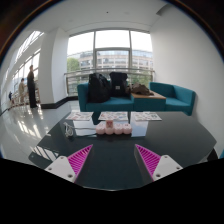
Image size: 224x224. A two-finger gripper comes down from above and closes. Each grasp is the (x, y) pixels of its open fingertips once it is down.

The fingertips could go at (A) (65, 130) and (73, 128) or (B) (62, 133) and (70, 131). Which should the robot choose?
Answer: A

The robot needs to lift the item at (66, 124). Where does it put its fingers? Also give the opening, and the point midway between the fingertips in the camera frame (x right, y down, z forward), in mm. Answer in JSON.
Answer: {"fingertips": [[65, 131], [73, 129]], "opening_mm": 50, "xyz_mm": [-253, 108, 464]}

